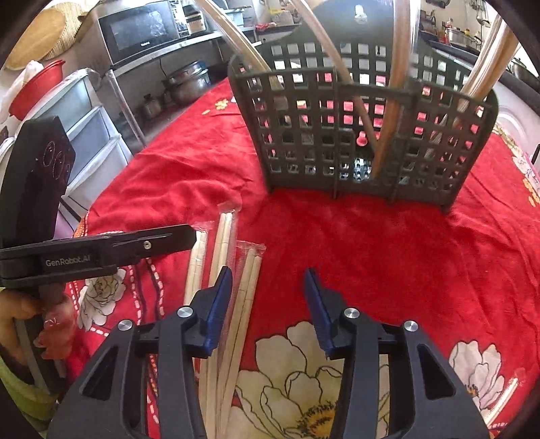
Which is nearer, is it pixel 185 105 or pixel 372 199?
pixel 372 199

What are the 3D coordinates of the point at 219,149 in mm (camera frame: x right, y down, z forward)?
(-60, -88, 236)

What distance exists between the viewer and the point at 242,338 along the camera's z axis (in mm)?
111

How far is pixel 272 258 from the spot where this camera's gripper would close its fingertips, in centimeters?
1.7

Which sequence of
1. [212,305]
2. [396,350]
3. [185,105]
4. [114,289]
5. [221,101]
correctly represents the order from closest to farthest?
1. [396,350]
2. [212,305]
3. [114,289]
4. [221,101]
5. [185,105]

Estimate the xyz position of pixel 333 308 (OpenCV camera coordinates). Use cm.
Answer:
(2.8, 3.8, 8.2)

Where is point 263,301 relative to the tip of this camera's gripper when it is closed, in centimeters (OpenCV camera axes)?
(-0.4, 1.3, -0.5)

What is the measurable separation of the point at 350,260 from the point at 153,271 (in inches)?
6.19

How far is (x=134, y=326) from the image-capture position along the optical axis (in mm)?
62

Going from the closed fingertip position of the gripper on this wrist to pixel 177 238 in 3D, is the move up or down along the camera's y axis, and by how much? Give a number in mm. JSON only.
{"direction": "up", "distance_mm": 25}

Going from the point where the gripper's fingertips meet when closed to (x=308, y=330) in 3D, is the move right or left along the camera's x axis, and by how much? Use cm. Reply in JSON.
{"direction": "right", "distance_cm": 2.2}

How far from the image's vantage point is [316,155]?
0.471 feet

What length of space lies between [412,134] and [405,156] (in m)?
0.020

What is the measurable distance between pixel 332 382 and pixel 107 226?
28.0 centimetres

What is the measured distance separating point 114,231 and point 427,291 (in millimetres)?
304

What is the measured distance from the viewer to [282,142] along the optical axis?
0.143 m

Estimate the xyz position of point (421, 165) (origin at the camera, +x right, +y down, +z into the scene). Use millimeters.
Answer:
(112, -42, 117)

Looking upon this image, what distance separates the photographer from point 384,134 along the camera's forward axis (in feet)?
0.367

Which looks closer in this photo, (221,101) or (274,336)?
(274,336)

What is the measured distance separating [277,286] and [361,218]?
0.080 metres

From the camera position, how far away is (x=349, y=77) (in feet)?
0.298

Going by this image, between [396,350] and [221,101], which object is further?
[221,101]

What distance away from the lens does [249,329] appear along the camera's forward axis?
0.114 m

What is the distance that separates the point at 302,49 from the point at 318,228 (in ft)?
0.498

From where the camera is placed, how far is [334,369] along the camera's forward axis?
90mm

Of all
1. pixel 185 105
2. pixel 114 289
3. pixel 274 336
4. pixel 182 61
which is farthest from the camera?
pixel 182 61

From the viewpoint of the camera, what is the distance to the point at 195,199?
19.1 centimetres
